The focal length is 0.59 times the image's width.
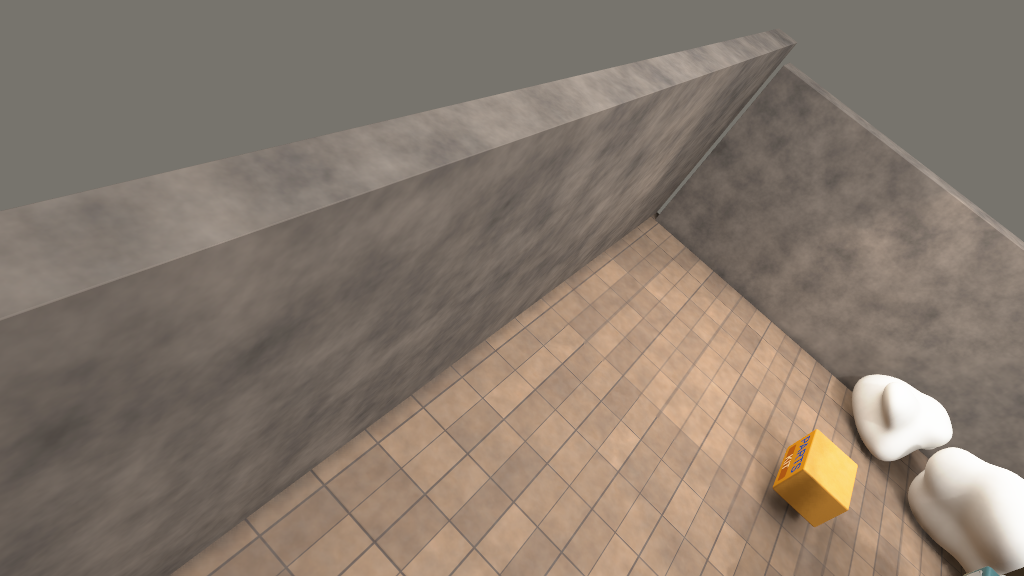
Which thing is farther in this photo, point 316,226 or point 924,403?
point 924,403

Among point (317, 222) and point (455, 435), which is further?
point (455, 435)

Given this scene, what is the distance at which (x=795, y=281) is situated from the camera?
3.441 m

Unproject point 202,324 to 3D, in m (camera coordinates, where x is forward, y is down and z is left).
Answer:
(0.776, 0.046, 0.392)

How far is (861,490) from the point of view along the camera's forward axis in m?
2.935

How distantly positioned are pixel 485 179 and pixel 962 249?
112.08 inches

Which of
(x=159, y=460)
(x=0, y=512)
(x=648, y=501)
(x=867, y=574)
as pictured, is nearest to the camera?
(x=0, y=512)

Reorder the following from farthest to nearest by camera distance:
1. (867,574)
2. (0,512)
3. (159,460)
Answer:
1. (867,574)
2. (159,460)
3. (0,512)

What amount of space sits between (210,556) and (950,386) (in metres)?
3.476

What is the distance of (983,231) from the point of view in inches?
113.17

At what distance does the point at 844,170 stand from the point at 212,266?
125.60 inches

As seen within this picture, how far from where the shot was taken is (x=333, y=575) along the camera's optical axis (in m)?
1.643

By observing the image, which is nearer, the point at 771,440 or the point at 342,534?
the point at 342,534

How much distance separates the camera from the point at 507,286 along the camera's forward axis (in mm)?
2030

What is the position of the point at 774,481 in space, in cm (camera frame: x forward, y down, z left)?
(269.4, 85.1, -115.5)

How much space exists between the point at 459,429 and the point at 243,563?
2.573 ft

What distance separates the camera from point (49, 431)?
69.5cm

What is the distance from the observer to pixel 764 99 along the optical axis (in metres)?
3.182

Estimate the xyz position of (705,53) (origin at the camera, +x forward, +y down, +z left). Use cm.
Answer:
(214.7, -82.2, -67.8)

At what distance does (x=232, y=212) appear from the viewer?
71.8 centimetres

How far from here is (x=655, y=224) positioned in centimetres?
373.8

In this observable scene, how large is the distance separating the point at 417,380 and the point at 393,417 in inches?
5.92

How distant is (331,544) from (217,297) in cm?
117.4
